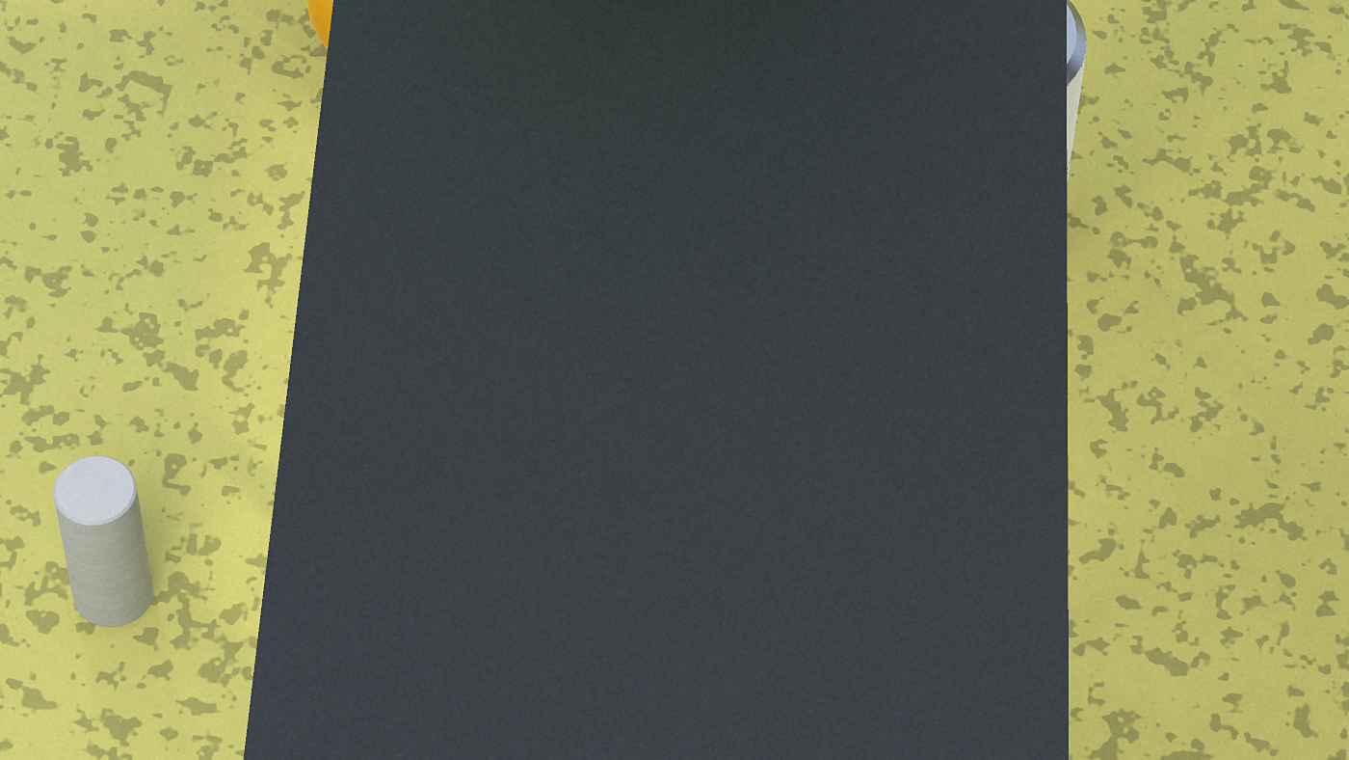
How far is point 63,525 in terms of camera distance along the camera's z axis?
60.81 inches

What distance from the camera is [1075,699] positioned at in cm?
158.0

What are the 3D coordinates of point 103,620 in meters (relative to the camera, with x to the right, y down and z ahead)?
(-0.207, 0.087, 1.588)

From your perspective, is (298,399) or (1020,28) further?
(1020,28)

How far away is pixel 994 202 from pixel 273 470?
0.687m

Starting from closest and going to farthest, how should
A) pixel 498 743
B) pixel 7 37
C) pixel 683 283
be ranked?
1. pixel 498 743
2. pixel 683 283
3. pixel 7 37

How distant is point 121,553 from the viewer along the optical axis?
1554 millimetres

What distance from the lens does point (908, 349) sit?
3.158 feet

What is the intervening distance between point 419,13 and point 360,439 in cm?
11.9

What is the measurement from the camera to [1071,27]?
159.9 cm

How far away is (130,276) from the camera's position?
1681 millimetres

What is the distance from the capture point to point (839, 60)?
3.307ft

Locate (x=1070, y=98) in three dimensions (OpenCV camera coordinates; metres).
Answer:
(0.145, -0.103, 1.600)

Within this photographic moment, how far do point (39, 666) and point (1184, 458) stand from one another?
43.1 centimetres

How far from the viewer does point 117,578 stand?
1565mm

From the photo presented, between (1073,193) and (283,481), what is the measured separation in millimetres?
810

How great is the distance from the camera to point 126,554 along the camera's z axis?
5.108 ft

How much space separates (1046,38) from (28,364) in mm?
729

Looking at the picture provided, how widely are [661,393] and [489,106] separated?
0.289 feet

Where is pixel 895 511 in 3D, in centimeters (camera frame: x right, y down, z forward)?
(4.7, 2.8, 93.9)

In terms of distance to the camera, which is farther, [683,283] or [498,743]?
[683,283]

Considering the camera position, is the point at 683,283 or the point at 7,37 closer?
the point at 683,283

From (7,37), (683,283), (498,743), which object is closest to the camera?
(498,743)
